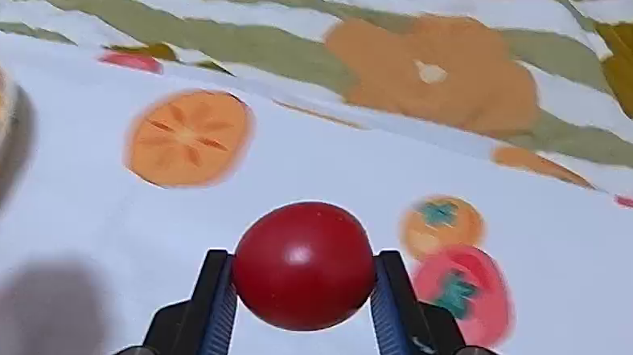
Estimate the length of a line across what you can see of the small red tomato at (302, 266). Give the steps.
True size ≈ 3.1 cm
Endpoints: (281, 207), (324, 328)
Size in pixels = sqrt((324 - 281)^2 + (328 - 207)^2) = 128 px
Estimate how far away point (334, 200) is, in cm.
28.2
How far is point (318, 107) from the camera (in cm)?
34.6
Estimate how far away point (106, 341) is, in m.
0.228
